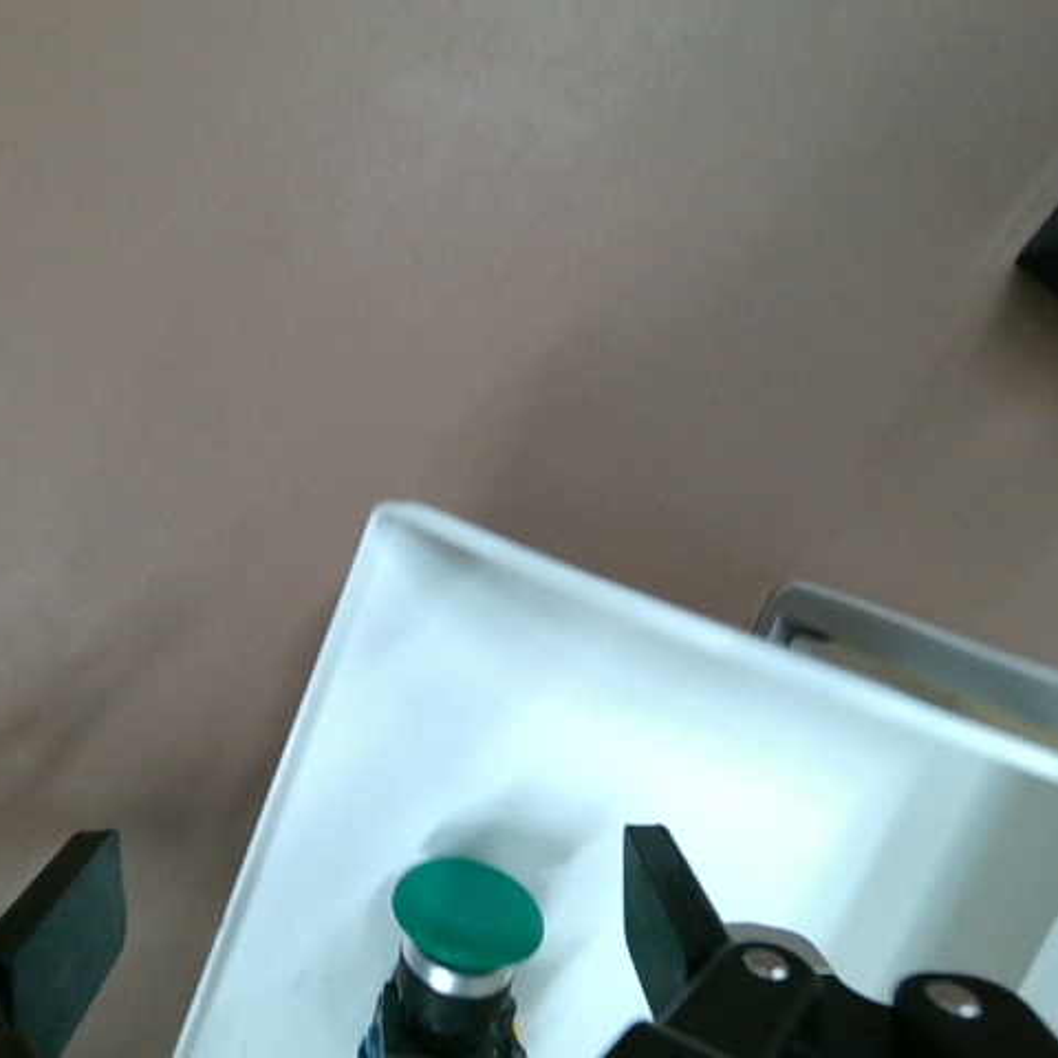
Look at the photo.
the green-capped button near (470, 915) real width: 3.5 centimeters.
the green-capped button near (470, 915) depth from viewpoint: 20.9 centimeters.
